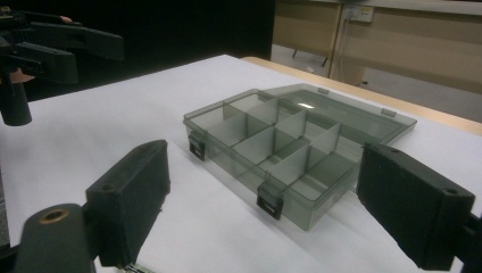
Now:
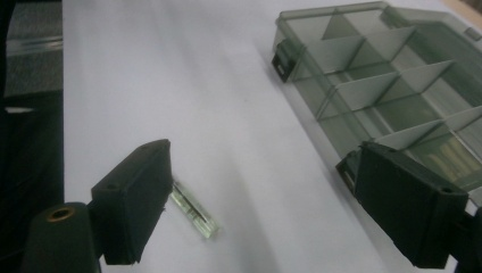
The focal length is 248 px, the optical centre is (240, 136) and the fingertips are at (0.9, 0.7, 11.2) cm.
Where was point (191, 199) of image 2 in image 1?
out of view
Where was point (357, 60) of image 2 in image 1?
[251, 129]
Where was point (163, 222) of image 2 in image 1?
out of view
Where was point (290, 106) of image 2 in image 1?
[212, 175]
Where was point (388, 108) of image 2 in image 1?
[282, 152]
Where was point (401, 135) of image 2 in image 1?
[290, 162]
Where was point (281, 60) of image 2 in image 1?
[195, 146]
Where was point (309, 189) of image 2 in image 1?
[242, 227]
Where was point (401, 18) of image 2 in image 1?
[271, 95]
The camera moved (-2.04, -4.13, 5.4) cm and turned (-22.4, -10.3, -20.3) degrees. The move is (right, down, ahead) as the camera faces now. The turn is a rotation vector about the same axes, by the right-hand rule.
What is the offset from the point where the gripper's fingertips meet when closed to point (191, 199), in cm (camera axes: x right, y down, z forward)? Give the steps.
Same point in image 1: out of view, so can't triangulate
Depth ≈ 16.6 cm
Right of the camera = (x − centre x) × depth / focal length = (191 − 240) × 16.6 / 248 = -3.3 cm
Down from the camera = (y − centre y) × depth / focal length = (199 − 136) × 16.6 / 248 = 4.2 cm
Offset = (right, down, depth) − fingertips = (-3.3, 4.2, 16.6) − (0.9, 0.7, 11.2) = (-4.2, 3.5, 5.4) cm
Would closing now pinch that exact spot? no
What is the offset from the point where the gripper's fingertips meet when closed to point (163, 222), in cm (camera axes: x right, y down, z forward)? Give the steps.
Same point in image 1: out of view, so can't triangulate
Depth ≈ 15.8 cm
Right of the camera = (x − centre x) × depth / focal length = (163 − 240) × 15.8 / 248 = -4.9 cm
Down from the camera = (y − centre y) × depth / focal length = (222 − 136) × 15.8 / 248 = 5.5 cm
Offset = (right, down, depth) − fingertips = (-4.9, 5.5, 15.8) − (0.9, 0.7, 11.2) = (-5.8, 4.8, 4.6) cm
Would closing now pinch that exact spot? no
